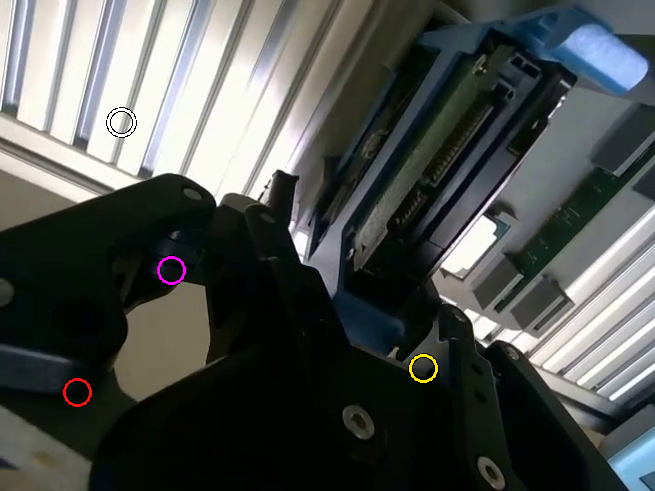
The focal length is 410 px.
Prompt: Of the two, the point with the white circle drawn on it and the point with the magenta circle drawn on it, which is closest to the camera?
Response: the point with the magenta circle drawn on it

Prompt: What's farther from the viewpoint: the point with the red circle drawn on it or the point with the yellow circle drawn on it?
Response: the point with the yellow circle drawn on it

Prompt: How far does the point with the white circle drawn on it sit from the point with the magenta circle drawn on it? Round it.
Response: 18 cm

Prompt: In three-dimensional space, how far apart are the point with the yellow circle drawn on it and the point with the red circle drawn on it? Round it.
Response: 8 cm

